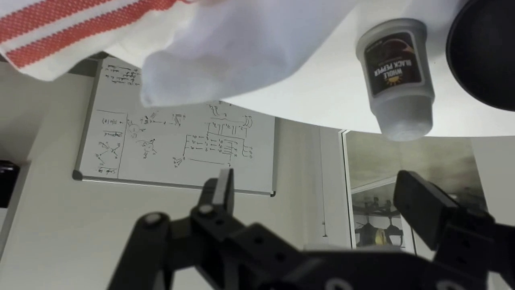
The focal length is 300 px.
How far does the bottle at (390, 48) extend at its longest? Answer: 0.079m.
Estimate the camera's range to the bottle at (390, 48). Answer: 0.187m.
